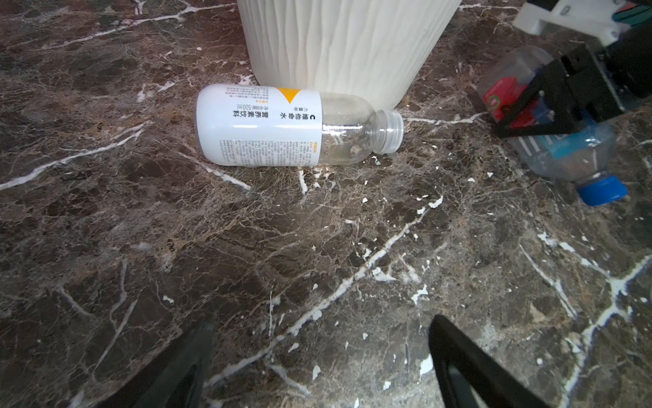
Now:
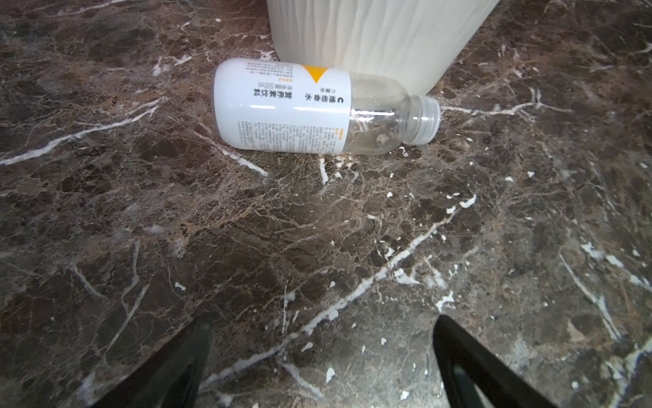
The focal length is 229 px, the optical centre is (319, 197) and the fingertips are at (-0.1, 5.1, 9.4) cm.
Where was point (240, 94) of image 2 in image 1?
[221, 116]
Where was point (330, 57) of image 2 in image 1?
[303, 79]
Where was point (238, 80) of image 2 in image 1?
[218, 104]
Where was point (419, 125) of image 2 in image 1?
[385, 136]
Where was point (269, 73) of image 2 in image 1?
[247, 96]
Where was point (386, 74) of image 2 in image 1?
[354, 93]
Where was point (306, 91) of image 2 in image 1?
[281, 111]
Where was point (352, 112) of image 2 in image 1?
[324, 127]
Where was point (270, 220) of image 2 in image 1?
[254, 231]
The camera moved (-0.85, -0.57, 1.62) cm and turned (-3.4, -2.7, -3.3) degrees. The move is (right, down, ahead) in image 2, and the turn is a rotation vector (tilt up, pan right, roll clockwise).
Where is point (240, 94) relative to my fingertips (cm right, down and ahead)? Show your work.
Same point in image 1: (221, 116)
Lens distortion: small
Without the rotation = (221, 116) rotated by (3.4, 2.7, 3.3) degrees = (237, 97)
Disparity in x = 237 − 240 = -3 px, too small to triangulate
Depth by eye ≈ 16.4 cm
Right of the camera ≈ -5.6 cm
Down from the camera ≈ -6.8 cm
Offset = (right, down, depth) − fingertips = (-5.6, -6.8, 16.4) − (-0.1, 5.1, 9.4) = (-5.5, -11.9, 7.0) cm
Is that point where the fingertips would close? no
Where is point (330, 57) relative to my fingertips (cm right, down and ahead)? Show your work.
Same point in image 1: (303, 79)
Lens distortion: small
Without the rotation = (303, 79) rotated by (3.4, 2.7, 3.3) degrees = (321, 61)
Disparity in x = 321 − 330 = -9 px, too small to triangulate
Depth by eye ≈ 20.2 cm
Right of the camera ≈ 1.0 cm
Down from the camera ≈ -11.4 cm
Offset = (right, down, depth) − fingertips = (1.0, -11.4, 20.2) − (-0.1, 5.1, 9.4) = (1.1, -16.5, 10.8) cm
Is that point where the fingertips would close? no
